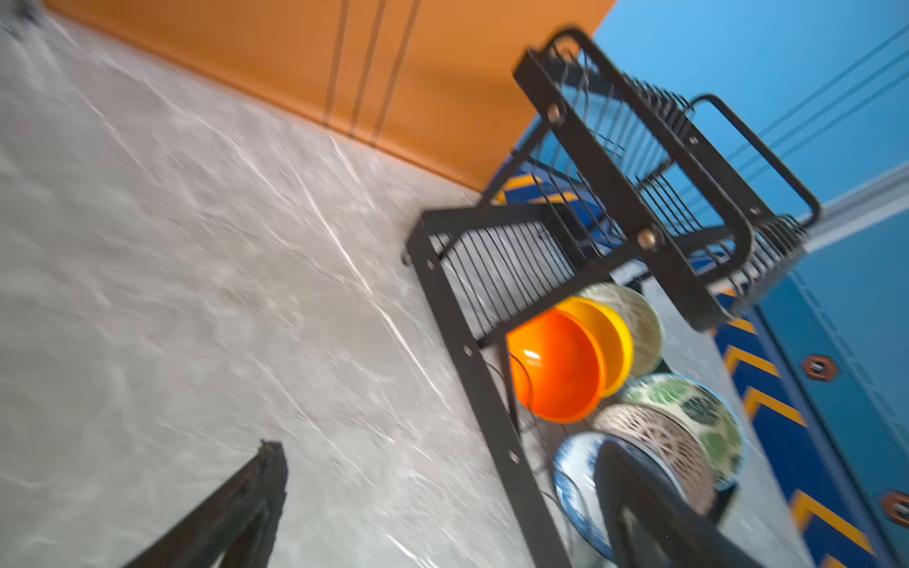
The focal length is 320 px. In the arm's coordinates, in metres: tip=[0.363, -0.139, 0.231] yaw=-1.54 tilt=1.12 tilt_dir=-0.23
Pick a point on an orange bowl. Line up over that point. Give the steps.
Orange bowl: at (556, 356)
Going straight down, the gripper lands at: (317, 488)
Error right in the picture ≈ 0.221 m
Error up in the picture ≈ 0.119 m
Picture right, in the arm's axes = (cos(yaw), sin(yaw)) = (cos(-1.54), sin(-1.54)) = (0.031, -1.000)
Picture up, in the arm's axes = (-sin(yaw), cos(yaw)) = (1.000, 0.031)
Move = error right × picture right + error up × picture up = 0.221 × (0.031, -1.000) + 0.119 × (1.000, 0.031) = (0.126, -0.217) m
Target = tip + move = (0.363, -0.139) + (0.126, -0.217) = (0.489, -0.356) m
Length of the move = √(0.126² + (-0.217)²) = 0.251 m
Lined up before moving (within 0.02 m)? 0.251 ≥ 0.02, so no
